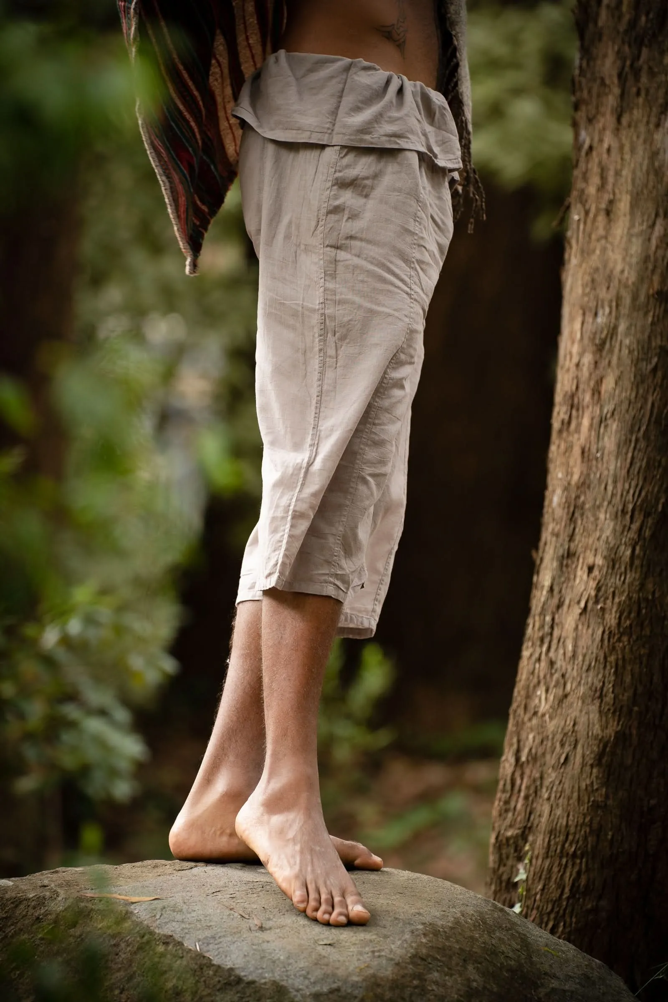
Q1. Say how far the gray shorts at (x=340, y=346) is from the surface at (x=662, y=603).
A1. About 0.57 metres.

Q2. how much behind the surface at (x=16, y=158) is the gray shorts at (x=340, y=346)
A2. About 0.73 metres.

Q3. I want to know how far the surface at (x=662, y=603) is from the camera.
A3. About 1.85 metres.

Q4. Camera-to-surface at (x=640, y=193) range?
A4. About 1.92 metres.

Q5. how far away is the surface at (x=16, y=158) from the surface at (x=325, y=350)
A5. About 0.76 metres.

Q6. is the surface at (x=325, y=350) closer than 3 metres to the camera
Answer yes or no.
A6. Yes.

